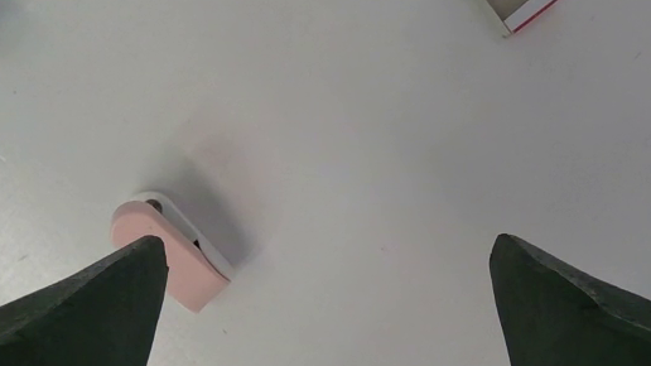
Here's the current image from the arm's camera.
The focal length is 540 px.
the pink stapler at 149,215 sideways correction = 8.0cm to the left
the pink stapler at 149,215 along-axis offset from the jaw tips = 6.1cm
